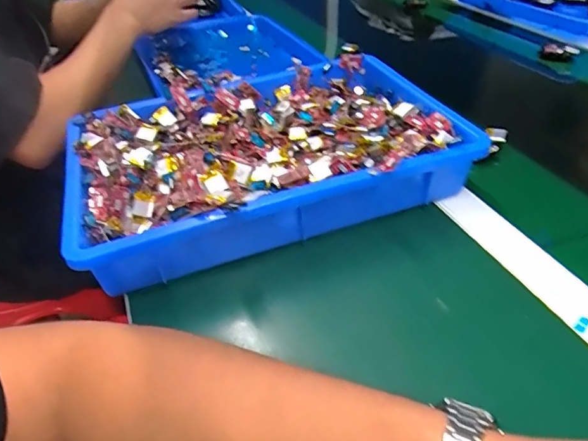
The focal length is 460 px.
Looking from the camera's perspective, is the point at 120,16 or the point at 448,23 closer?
the point at 120,16

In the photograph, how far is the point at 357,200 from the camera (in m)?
0.394

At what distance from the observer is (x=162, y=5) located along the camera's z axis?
58.2 cm

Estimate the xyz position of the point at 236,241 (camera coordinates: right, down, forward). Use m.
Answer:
(-0.048, 0.018, 0.379)

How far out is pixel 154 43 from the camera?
72.7 centimetres

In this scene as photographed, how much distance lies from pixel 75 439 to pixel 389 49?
1202 millimetres

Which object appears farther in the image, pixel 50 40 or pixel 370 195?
pixel 50 40

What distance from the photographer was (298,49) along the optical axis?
31.67 inches

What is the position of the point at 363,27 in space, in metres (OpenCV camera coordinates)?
(0.189, -0.527, 1.253)

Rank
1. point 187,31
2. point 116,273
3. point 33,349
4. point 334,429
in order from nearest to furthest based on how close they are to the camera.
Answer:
point 334,429 < point 33,349 < point 116,273 < point 187,31

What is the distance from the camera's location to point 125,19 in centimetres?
61.1

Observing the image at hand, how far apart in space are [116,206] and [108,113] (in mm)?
130

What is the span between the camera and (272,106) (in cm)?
54.2

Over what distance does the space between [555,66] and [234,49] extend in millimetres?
509

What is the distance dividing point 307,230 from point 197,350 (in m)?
0.173

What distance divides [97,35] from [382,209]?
17.59 inches

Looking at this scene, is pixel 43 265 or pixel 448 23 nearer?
pixel 43 265

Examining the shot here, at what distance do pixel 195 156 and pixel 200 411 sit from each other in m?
0.249

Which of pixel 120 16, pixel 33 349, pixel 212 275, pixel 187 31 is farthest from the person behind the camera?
pixel 187 31

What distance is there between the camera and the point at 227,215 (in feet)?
1.147

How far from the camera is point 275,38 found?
0.783 m

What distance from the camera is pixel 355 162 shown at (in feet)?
1.292

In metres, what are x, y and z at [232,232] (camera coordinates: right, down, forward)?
(-0.050, 0.010, 0.368)
